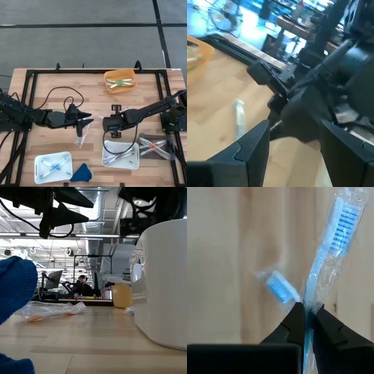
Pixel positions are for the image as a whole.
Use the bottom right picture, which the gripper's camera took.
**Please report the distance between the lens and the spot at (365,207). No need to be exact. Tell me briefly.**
192 mm, roughly.

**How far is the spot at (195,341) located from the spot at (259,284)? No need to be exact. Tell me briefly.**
About 72 mm, straight-line.

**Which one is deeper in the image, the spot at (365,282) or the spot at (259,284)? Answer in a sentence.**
It would be the spot at (365,282).

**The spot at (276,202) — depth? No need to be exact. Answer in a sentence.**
It's roughly 161 mm from the lens.

